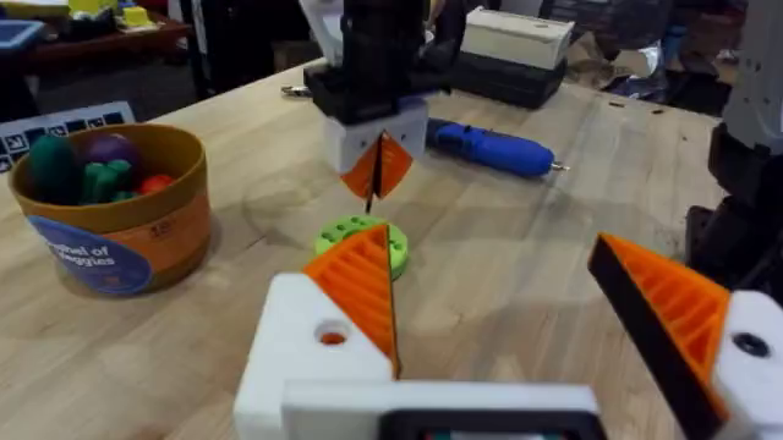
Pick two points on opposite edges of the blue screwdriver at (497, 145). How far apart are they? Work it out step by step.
Real span ~ 4.2 cm
Endpoints: (492, 166), (501, 134)
Apparent span = sqrt((501 - 492)**2 + (166 - 134)**2) = 33 px
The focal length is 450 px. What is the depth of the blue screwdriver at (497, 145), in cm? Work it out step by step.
Depth = focal length * real span / apparent span = 450 * 4.2 / 33 = 57.3 cm
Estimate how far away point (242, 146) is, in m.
0.60
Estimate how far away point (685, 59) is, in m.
1.35
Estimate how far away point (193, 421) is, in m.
0.29
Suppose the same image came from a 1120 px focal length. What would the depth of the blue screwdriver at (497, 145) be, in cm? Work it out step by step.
Depth = focal length * real span / apparent span = 1120 * 4.2 / 33 = 142.5 cm
